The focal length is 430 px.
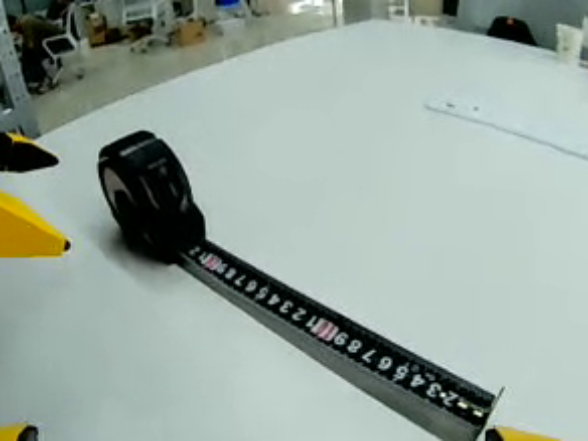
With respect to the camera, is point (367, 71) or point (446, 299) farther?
point (367, 71)

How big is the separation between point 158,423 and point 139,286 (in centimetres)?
11.2

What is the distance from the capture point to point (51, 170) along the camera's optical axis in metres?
0.457

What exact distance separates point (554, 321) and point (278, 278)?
0.611 feet

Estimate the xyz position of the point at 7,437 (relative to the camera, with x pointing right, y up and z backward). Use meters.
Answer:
(-0.075, -0.058, -0.083)

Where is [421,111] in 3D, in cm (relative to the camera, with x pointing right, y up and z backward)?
(16.0, 13.4, -50.2)

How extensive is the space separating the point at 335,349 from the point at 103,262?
19.4 cm

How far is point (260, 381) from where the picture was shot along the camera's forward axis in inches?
8.58

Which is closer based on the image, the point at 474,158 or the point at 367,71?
the point at 474,158

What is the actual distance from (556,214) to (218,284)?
0.932 ft

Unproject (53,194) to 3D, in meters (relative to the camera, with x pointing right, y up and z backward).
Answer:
(-0.257, 0.028, -0.406)

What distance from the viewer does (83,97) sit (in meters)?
3.048

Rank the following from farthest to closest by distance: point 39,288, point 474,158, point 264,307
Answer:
point 474,158 → point 39,288 → point 264,307

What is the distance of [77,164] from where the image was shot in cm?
46.0

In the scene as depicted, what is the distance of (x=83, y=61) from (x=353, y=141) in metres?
4.602

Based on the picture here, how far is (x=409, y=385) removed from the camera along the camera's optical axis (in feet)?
0.653

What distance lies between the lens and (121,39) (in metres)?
4.398

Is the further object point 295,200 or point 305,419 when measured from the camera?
point 295,200

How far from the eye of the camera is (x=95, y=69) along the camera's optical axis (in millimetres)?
3717

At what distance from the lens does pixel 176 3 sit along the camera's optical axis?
14.166 feet

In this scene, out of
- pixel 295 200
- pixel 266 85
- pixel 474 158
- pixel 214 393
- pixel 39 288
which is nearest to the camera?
pixel 214 393

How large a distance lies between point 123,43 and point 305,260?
493.7 centimetres

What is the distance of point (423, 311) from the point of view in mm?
250
